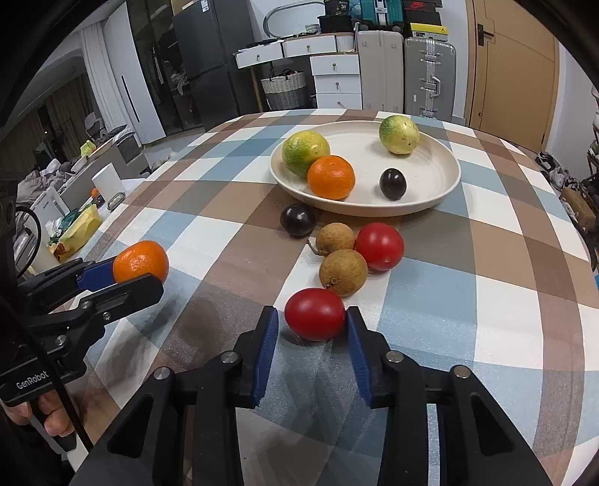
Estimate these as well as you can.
(1) I'm wondering how far the plate near (x=431, y=171) is from the red tomato-like fruit near (x=315, y=313). Report lengths in mm.
Solution: 207mm
(2) Check whether the width of the red tomato-like fruit near (x=315, y=313) is under 50mm. (yes/no)
Solution: yes
(3) The red tomato-like fruit near (x=315, y=313) and the plate near (x=431, y=171): which one is nearer to the camera?
Solution: the red tomato-like fruit
